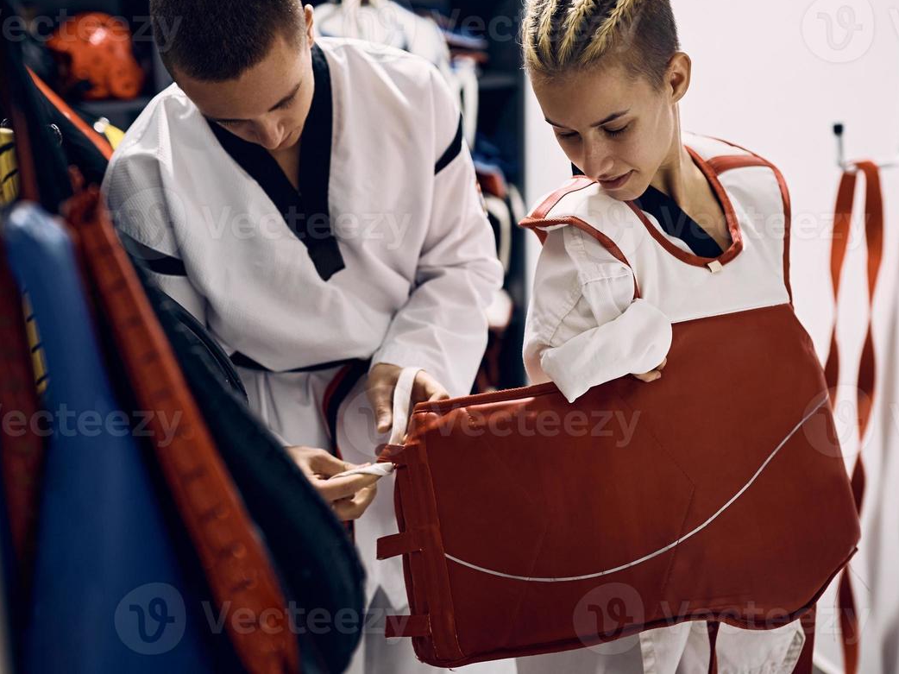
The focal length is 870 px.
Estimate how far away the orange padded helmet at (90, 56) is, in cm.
238.1
